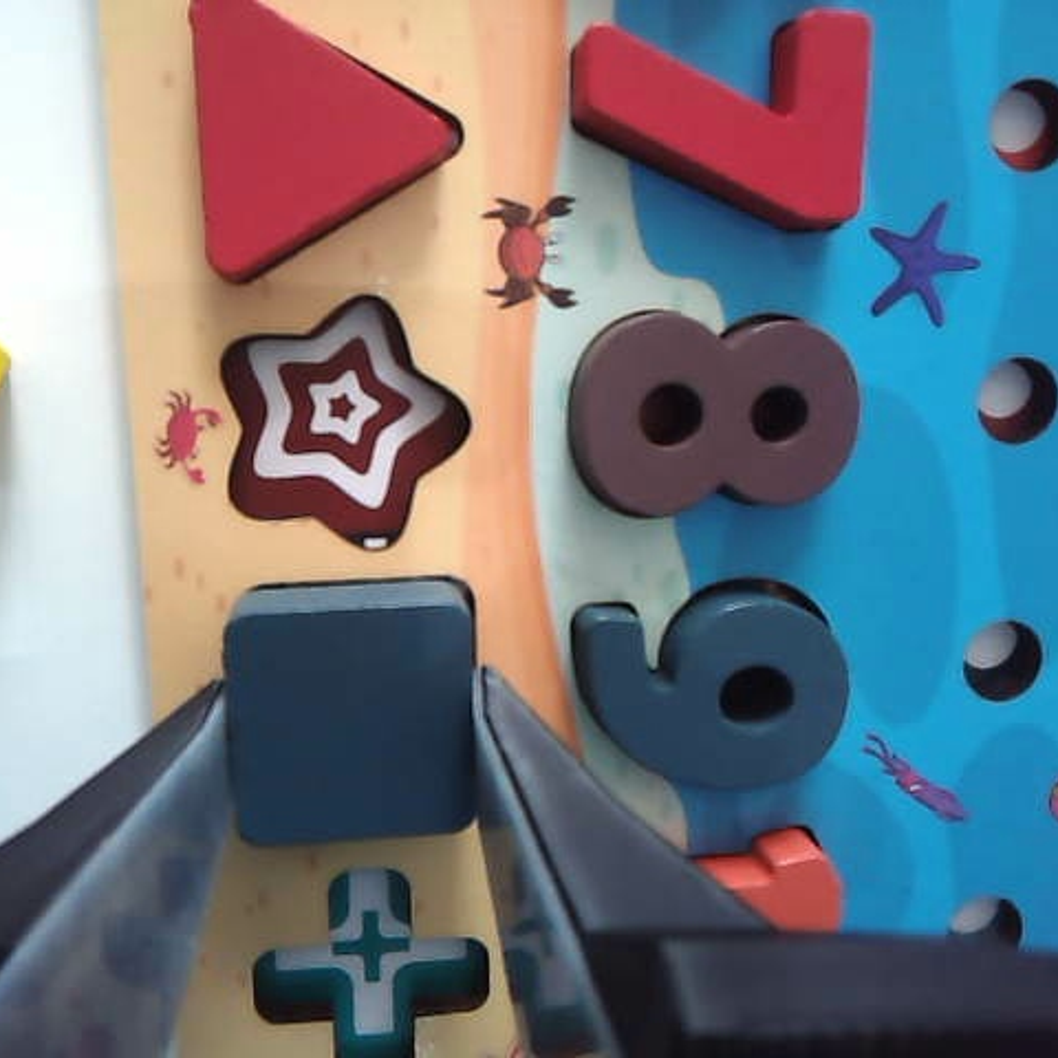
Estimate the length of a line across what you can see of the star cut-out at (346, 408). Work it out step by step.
Physical span: about 3.4 cm
Edge pixels: (340, 306), (354, 542)
Apparent span = sqrt((354 - 340)^2 + (542 - 306)^2) = 236 px
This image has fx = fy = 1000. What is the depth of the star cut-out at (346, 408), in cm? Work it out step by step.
Depth = focal length * physical span / apparent span = 1000 * 3.4 / 236 = 14.4 cm
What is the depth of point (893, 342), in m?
0.144
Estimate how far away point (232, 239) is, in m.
0.131
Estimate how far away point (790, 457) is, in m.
0.139
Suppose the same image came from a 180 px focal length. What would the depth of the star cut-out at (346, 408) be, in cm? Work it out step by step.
Depth = focal length * physical span / apparent span = 180 * 3.4 / 236 = 2.6 cm
